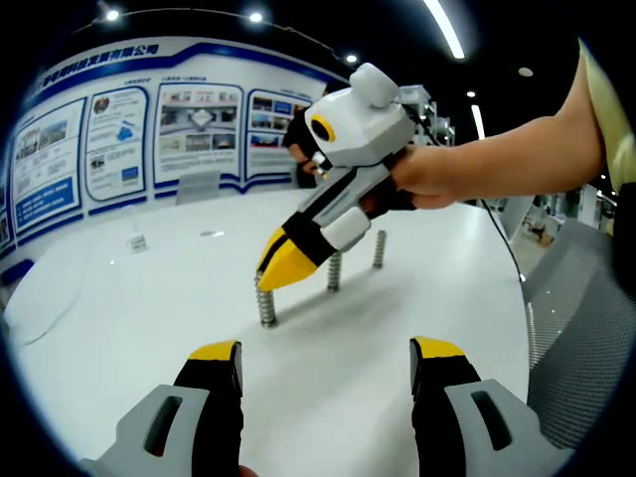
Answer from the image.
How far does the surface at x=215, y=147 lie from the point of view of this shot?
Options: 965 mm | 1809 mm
1809 mm

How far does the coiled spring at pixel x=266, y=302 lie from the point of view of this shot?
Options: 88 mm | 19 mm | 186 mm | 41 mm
186 mm

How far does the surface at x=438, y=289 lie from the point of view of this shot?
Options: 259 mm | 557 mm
259 mm

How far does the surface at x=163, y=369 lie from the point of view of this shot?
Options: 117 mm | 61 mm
117 mm

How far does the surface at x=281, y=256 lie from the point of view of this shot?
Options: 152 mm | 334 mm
152 mm

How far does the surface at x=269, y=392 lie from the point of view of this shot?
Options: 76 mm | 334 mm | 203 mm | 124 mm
124 mm

